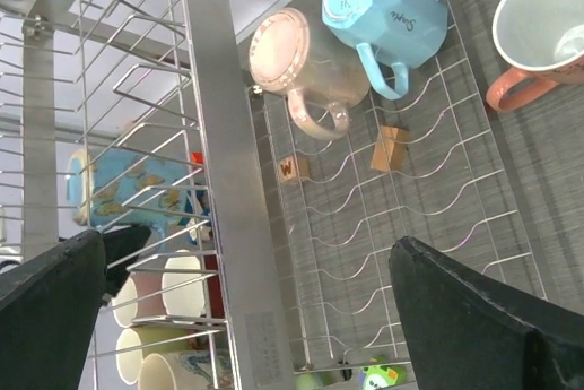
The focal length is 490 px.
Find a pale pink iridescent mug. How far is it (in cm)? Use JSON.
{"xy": [303, 65], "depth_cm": 47.3}
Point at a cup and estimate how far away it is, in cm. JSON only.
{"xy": [556, 24], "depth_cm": 41.6}
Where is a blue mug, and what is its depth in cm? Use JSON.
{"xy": [383, 14], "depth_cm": 42.8}
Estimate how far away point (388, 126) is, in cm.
55.3
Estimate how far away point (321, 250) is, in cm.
63.6
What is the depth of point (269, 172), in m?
0.724
